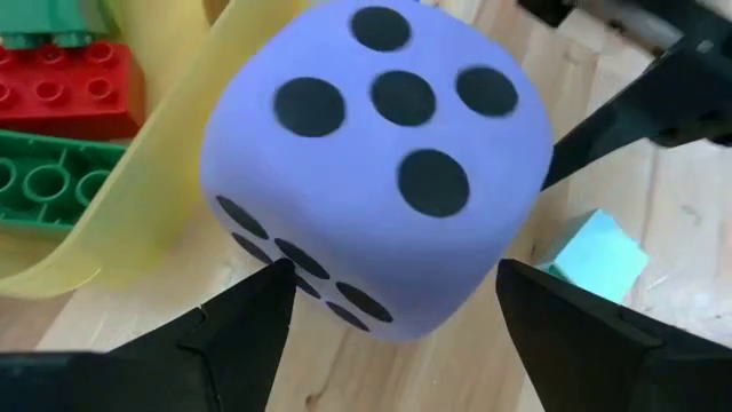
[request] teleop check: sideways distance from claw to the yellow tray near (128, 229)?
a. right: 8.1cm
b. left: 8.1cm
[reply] b
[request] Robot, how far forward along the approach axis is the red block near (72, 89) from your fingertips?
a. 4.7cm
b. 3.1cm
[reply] a
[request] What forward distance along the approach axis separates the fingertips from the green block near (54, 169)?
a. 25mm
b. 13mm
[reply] a
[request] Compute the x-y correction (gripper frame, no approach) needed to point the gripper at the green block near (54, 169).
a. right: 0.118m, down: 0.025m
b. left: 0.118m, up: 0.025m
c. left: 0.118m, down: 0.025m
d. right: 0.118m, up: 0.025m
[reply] b
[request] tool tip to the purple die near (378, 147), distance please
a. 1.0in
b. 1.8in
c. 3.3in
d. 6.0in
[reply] b
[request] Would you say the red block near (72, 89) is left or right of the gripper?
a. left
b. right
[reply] a
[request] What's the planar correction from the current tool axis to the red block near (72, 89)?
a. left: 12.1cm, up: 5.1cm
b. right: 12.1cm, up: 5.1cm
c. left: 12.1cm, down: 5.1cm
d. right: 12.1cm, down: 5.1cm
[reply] a
